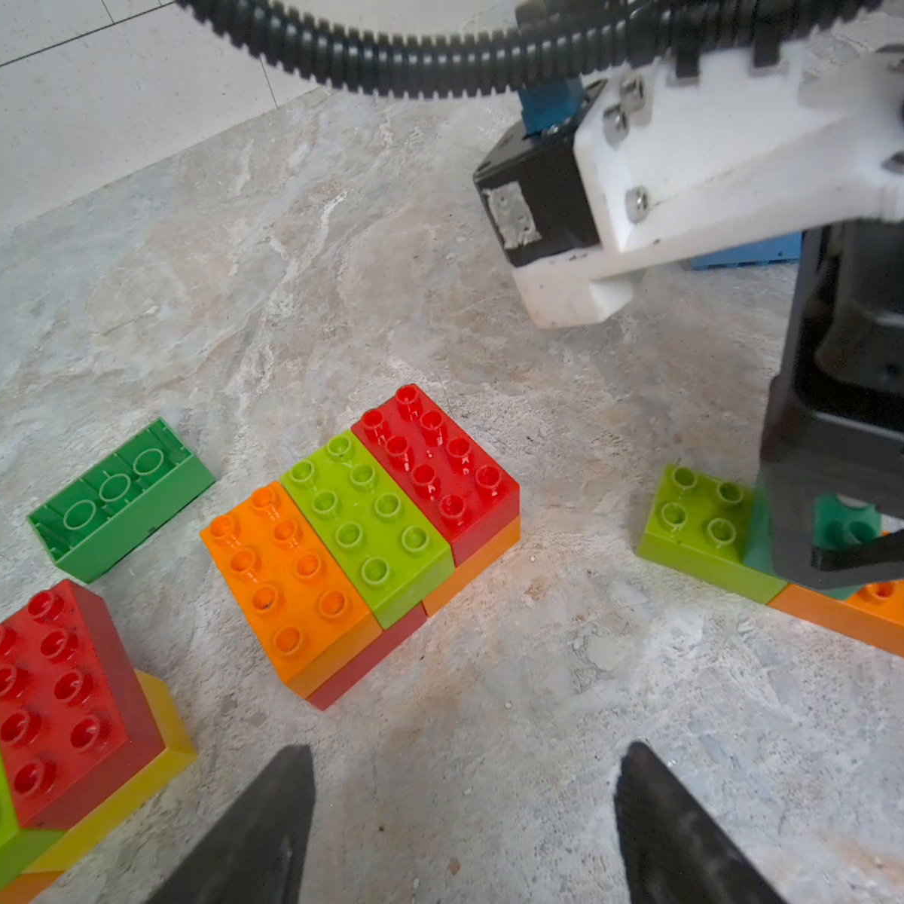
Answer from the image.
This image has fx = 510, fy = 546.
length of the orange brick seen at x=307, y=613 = 6 cm
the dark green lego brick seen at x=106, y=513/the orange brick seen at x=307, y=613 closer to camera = The orange brick
